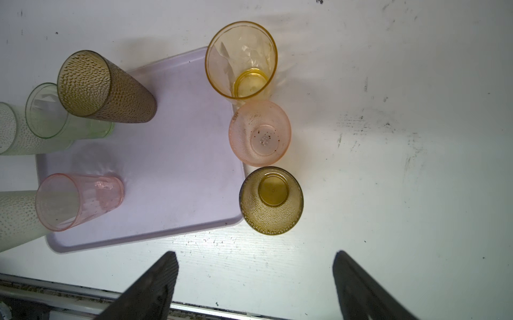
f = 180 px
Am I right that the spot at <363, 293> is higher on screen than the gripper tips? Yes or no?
No.
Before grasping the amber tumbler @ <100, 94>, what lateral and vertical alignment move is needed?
Left 9.1 inches / up 1.8 inches.
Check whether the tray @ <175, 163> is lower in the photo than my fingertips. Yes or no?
No.
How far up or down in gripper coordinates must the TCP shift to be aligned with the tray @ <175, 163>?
Down 2.3 inches.
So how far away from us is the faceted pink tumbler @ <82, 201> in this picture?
9.6 inches.
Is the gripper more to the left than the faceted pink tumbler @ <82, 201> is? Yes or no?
No.
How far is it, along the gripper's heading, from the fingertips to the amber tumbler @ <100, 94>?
8.8 inches.
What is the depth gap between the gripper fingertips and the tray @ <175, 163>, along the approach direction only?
8.1 inches.
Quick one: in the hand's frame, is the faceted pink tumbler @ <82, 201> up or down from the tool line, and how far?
Down 2.9 inches.
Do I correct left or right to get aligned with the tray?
Left.
